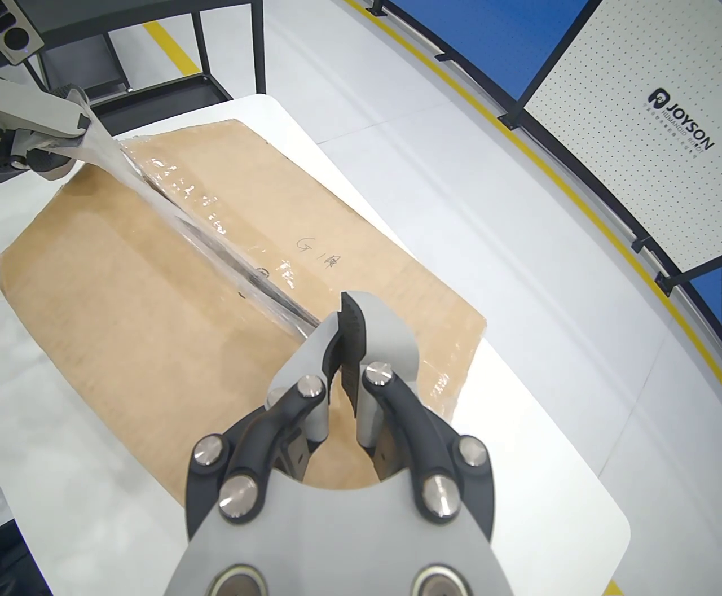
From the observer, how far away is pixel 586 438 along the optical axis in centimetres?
103.5

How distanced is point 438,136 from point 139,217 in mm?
1609

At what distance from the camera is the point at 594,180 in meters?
1.474

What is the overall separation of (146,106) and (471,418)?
115.2 cm

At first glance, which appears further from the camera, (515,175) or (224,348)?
(515,175)

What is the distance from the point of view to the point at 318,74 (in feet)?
4.699

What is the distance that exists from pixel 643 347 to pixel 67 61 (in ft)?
10.428

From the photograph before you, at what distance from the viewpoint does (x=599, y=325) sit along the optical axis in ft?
4.021

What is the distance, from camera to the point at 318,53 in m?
1.508

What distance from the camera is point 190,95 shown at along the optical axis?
31.97 inches

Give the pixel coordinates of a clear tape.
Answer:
[141,186]

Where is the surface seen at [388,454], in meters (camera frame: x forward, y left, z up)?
(0.077, -0.011, -0.042)

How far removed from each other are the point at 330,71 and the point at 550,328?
1.742m

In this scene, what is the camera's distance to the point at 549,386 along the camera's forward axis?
3.485 ft

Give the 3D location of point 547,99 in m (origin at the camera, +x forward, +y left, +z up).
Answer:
(1.421, -1.131, 1.165)

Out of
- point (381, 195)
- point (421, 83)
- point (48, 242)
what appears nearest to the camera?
point (48, 242)

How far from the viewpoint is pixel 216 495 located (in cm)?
6.3

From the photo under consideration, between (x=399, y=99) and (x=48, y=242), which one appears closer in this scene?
(x=48, y=242)
